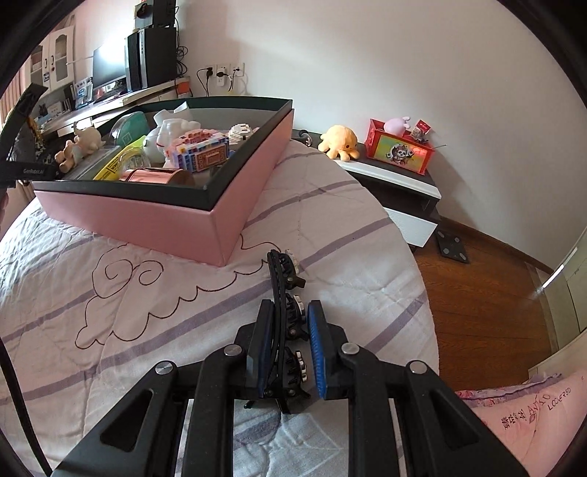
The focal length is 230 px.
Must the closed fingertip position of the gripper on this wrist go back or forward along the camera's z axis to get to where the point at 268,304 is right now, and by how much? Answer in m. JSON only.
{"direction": "back", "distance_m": 0.021}

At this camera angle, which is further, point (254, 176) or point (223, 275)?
point (254, 176)

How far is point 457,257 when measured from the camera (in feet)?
3.72

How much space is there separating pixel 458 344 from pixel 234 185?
1165 millimetres

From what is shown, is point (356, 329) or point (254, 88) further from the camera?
point (254, 88)

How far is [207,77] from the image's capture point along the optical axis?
938 millimetres

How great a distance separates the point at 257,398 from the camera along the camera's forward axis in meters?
0.06

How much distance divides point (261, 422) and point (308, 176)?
0.667ft

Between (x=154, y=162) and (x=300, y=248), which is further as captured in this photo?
(x=154, y=162)

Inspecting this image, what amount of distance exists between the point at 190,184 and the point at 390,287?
0.15 metres

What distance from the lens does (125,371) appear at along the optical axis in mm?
85

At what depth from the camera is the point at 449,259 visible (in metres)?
1.13

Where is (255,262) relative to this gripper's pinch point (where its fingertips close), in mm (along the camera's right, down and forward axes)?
(-22, -30, 12)

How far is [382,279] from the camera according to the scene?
0.456 ft

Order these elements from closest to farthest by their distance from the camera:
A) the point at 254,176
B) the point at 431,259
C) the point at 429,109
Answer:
the point at 254,176 → the point at 429,109 → the point at 431,259

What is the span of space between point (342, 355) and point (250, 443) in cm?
6.0

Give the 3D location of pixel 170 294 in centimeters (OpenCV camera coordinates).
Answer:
(-7.1, 2.6, 12.0)

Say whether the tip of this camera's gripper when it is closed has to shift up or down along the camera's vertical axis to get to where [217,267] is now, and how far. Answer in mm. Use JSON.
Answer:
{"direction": "up", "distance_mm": 27}

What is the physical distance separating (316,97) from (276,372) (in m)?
1.24

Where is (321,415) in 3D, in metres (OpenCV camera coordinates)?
(0.015, 0.076, 0.084)

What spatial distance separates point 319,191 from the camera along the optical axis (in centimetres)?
19.7

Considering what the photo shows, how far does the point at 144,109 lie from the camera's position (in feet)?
0.86

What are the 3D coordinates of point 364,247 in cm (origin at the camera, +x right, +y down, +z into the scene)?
(5.4, -0.3, 15.5)

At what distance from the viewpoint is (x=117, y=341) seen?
0.311 feet

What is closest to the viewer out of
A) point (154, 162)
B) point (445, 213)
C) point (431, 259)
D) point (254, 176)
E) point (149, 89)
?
point (254, 176)

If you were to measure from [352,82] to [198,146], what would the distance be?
1120 millimetres

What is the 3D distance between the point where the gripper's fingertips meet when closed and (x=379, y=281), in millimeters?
60
